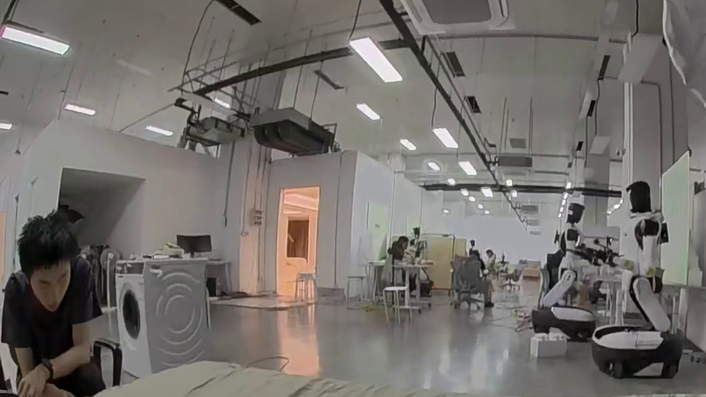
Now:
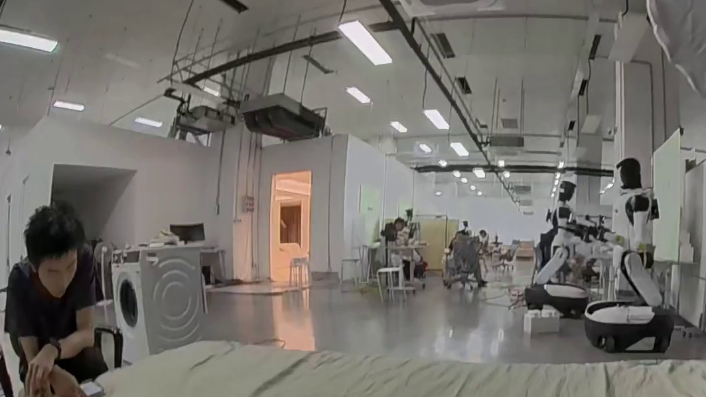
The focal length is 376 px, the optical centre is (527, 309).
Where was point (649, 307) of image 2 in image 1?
[657, 332]
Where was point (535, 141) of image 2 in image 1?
[543, 161]
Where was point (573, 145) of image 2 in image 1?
[581, 166]
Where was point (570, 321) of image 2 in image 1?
[577, 345]
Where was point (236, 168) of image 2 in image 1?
[245, 180]
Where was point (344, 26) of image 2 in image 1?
[355, 43]
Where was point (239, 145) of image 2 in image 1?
[248, 157]
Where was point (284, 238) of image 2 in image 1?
[291, 252]
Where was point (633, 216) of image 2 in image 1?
[642, 240]
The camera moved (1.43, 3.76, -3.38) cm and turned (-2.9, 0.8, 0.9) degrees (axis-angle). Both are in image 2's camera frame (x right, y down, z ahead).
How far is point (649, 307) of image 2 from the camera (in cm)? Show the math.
In image 1: (657, 332)
Lens distortion: small
Corrected for the turn = (657, 332) rotated by (2.9, -0.8, -0.9) degrees = (651, 311)
Parallax in y = 311 - 307 = 4 px, too small to triangulate
Depth: about 292.9 cm
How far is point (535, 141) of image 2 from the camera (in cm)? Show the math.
In image 1: (543, 161)
Lens distortion: too large to triangulate
Depth: about 728.5 cm
